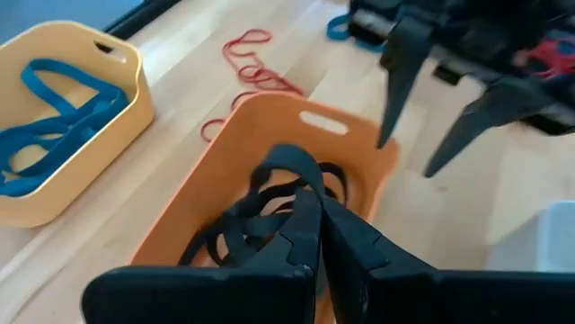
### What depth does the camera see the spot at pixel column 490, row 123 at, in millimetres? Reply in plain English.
In camera coordinates, the spot at pixel column 490, row 123 has a depth of 191 millimetres.

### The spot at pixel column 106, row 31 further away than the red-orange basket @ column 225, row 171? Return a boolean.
true

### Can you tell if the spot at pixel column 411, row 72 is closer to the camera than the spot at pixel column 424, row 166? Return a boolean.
true

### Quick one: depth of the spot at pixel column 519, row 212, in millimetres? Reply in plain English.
Along the camera's viewing axis, the spot at pixel column 519, row 212 is 294 millimetres out.

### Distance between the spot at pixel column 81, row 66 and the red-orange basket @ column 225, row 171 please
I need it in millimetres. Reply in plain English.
From the spot at pixel column 81, row 66 to the red-orange basket @ column 225, row 171 it is 239 millimetres.

